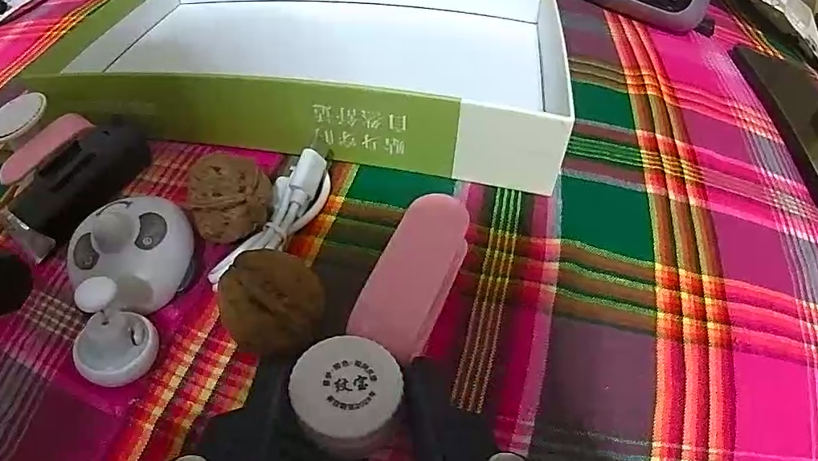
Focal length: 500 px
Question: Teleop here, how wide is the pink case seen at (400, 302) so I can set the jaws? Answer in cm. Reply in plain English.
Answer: Width-wise, the pink case seen at (400, 302) comes in at 2.0cm.

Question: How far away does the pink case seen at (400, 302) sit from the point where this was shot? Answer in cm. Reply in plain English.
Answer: The camera is separated from the pink case seen at (400, 302) by 12.2cm.

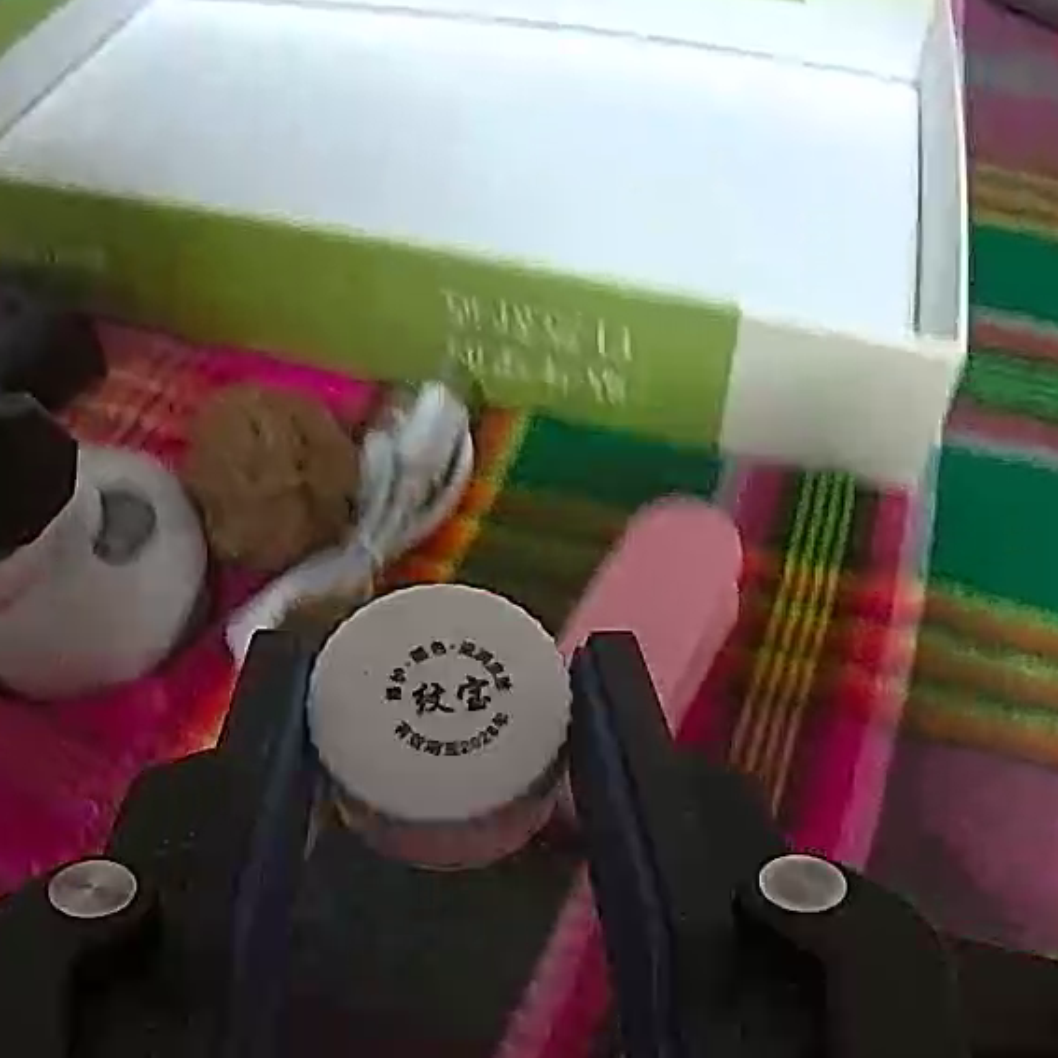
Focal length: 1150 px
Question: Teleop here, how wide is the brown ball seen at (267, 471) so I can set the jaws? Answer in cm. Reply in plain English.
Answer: Width-wise, the brown ball seen at (267, 471) comes in at 2.8cm.

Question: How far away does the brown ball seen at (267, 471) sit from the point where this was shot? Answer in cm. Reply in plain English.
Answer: The camera is separated from the brown ball seen at (267, 471) by 17.8cm.

